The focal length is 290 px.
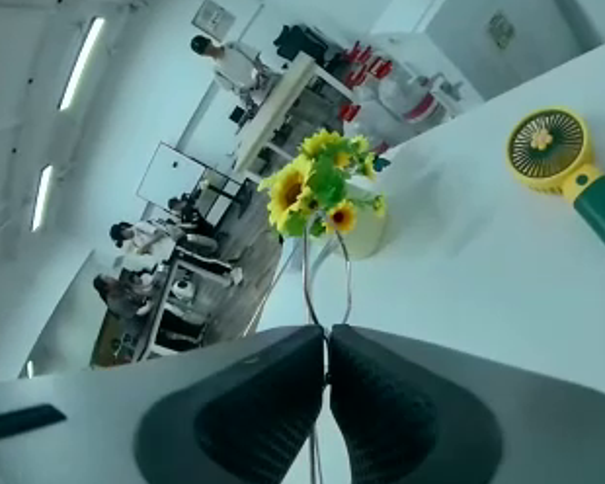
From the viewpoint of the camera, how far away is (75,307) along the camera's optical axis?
524.6cm

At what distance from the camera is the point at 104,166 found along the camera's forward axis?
505.0 cm

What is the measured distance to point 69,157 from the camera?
190.11 inches

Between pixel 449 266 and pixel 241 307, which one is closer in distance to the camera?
pixel 449 266

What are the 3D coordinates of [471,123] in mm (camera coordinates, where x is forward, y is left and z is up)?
(335, -226, 152)

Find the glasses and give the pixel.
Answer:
(309, 278)

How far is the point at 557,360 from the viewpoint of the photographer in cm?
17.9

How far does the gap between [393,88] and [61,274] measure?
21.688ft

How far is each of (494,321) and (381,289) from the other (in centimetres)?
16.2

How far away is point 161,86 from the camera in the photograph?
4.392 metres

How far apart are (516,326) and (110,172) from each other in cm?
640.0

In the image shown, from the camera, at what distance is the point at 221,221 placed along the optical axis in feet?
18.068

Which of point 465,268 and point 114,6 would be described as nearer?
point 465,268

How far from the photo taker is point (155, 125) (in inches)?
187.31

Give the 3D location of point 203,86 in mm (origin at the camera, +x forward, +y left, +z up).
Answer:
(4478, 1732, 2568)

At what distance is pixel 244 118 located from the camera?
4.655 metres

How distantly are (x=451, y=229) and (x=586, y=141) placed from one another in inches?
6.71
